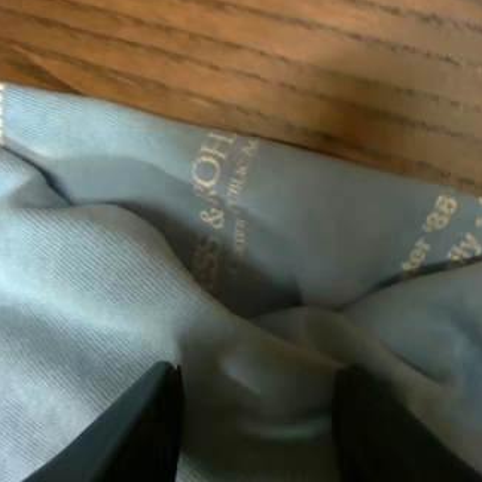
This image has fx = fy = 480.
To get the tool pointing straight at the T-shirt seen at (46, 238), which way do I go and by how much? I need it in m. Format: JSON Positive means right and up. Answer: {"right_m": -0.046, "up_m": 0.021}
camera to the T-shirt distance pls
I need it in m. Format: JSON Answer: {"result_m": 0.107}
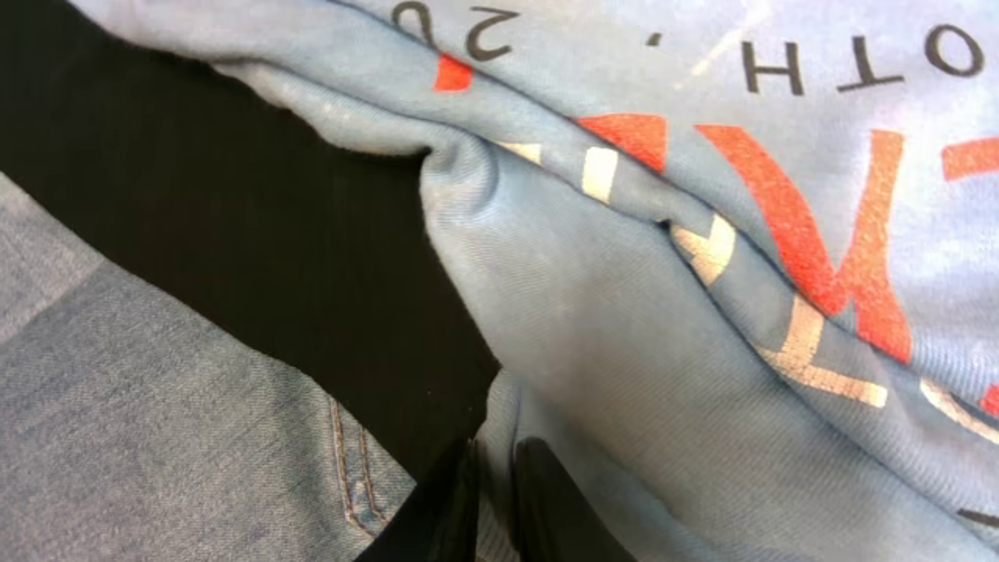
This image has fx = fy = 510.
camera to the denim seen at (184, 455) distance pls
I need it in m. Format: JSON Answer: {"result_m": 0.124}
